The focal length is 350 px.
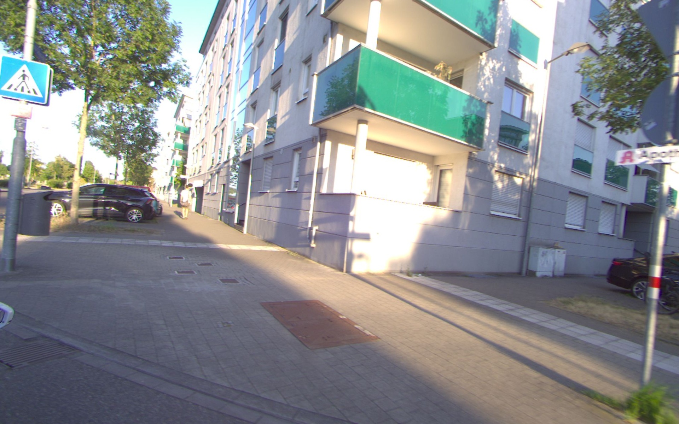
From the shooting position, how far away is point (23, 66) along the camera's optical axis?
530 centimetres

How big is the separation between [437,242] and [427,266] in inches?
27.7

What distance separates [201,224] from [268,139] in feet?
22.1

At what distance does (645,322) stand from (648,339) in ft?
4.44

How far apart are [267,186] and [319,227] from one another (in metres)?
5.55

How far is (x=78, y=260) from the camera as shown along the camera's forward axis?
6.72m

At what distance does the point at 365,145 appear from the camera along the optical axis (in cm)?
824

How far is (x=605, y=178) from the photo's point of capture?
15.1 metres

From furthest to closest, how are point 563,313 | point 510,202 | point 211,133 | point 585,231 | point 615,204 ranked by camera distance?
point 211,133
point 615,204
point 585,231
point 510,202
point 563,313

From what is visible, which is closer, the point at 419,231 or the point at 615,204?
the point at 419,231

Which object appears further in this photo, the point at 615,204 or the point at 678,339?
the point at 615,204

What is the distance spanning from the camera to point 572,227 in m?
14.2

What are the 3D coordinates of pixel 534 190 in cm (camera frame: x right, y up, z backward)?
(658, 102, -1186)

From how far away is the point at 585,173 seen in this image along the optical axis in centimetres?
1418

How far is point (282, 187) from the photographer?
12.2 meters

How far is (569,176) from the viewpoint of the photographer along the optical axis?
44.1 feet

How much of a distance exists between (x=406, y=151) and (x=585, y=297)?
19.5 feet

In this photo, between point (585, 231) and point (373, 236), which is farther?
point (585, 231)

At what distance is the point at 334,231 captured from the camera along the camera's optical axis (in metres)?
8.61

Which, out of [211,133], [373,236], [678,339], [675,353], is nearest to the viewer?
[675,353]

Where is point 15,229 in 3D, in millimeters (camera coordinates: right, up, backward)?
(-8673, -200, -9293)

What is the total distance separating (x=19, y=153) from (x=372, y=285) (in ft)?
248

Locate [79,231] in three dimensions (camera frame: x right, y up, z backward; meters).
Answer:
(-7.66, -0.27, -10.22)
